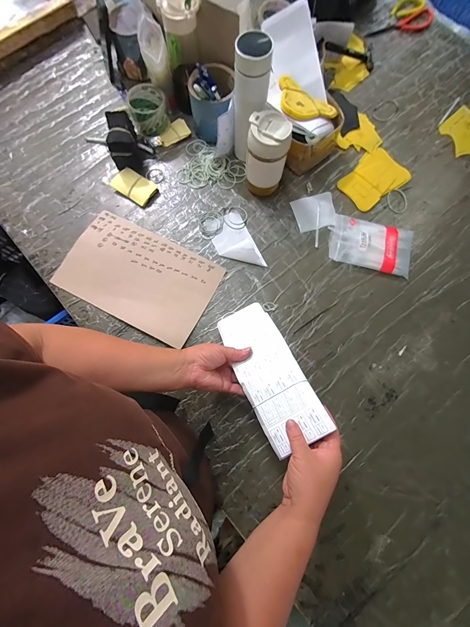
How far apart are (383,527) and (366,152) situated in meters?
0.786

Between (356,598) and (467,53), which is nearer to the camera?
(356,598)

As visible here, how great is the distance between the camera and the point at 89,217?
621 millimetres

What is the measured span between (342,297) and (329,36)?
61.3 cm

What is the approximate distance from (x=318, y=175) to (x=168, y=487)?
2.266ft

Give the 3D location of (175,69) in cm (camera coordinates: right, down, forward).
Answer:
(-13.6, -55.7, 63.0)

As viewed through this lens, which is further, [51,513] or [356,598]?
[356,598]

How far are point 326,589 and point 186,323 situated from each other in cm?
52.4

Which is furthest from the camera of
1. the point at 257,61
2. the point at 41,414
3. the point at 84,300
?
the point at 84,300

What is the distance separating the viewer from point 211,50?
574 millimetres

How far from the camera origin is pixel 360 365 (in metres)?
0.559

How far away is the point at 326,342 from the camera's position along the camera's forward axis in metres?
0.570

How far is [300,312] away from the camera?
585mm

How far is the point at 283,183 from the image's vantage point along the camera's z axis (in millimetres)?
649

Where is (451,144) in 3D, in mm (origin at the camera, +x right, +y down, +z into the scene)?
(524, -409, 668)

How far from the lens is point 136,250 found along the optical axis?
605 millimetres

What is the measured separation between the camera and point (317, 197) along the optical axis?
64.6cm

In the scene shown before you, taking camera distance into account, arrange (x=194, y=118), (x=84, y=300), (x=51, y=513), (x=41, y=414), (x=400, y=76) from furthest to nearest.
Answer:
(x=400, y=76), (x=194, y=118), (x=84, y=300), (x=41, y=414), (x=51, y=513)

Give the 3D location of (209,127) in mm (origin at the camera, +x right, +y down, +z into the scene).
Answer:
(-59, -433, 642)

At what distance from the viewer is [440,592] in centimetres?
46.1

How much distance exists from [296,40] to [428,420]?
807 mm

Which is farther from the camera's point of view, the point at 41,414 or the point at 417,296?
the point at 417,296

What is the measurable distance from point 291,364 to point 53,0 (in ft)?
3.379
